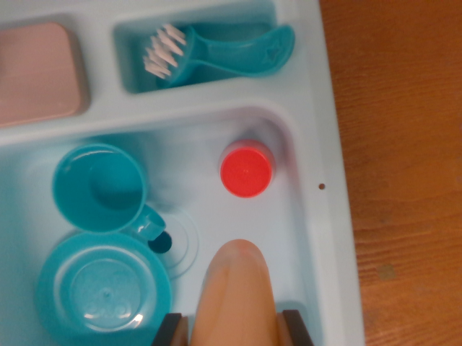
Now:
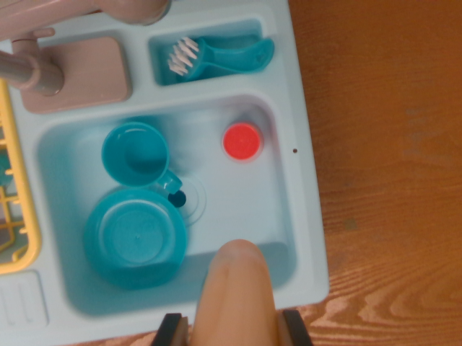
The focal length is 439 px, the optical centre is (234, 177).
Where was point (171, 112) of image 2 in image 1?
[150, 128]
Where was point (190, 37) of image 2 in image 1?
[175, 24]
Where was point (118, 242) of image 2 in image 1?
[80, 300]
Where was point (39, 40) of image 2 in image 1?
out of view
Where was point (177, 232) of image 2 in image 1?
[159, 288]
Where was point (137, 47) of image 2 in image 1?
[97, 39]
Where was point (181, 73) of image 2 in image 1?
[162, 76]
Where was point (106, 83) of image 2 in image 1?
[50, 90]
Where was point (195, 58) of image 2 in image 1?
[182, 53]
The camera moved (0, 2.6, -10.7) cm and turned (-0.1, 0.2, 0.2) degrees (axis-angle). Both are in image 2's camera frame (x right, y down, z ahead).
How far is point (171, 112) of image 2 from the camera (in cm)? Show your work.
In image 1: (150, 128)
Lens distortion: small
Corrected for the turn = (150, 128) rotated by (0.1, -0.2, -0.2) degrees = (148, 127)
Parallax in x = 148 − 171 = -23 px
Pixels from centre = 148 − 234 = -86 px
Depth = (focal length × move right − pixels from centre × move ahead) / parallax = (439 × 0 − (-86) × (-10.7)) / (-23) = (0 − 920.2) / (-23) = -920.2 / (-23) = 40.0 cm
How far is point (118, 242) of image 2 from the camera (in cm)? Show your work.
In image 1: (80, 300)
Lens distortion: small
Corrected for the turn = (80, 300) rotated by (0.1, -0.2, -0.2) degrees = (79, 300)
Parallax in y = 300 − 242 = 58 px
Pixels from centre = 300 − 177 = 123 px
Depth = (focal length × move down − pixels from centre × move ahead) / parallax = (439 × 2.6 − 123 × (-10.7)) / 58 = (1141.4 − (-1316.1)) / 58 = 2457.5 / 58 = 42.4 cm
